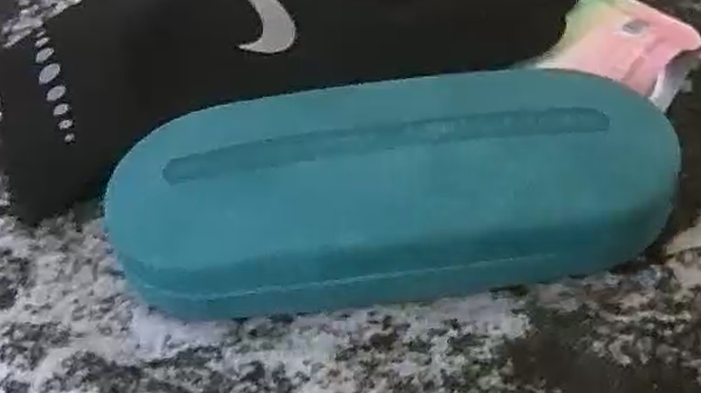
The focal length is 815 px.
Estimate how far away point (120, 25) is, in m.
0.267
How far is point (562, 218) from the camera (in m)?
0.207
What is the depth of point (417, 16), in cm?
26.9
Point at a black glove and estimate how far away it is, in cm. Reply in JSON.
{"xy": [301, 22], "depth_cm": 26.4}
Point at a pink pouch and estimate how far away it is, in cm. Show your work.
Position in the image: (635, 35)
Opposite edges: (568, 24), (686, 78)
Size in the image = sqrt((686 - 568)**2 + (78 - 24)**2) = 130 px
Actual size ~ 4.5 cm
Depth = focal length * actual size / size in the image = 815 * 4.5 / 130 = 28.2 cm
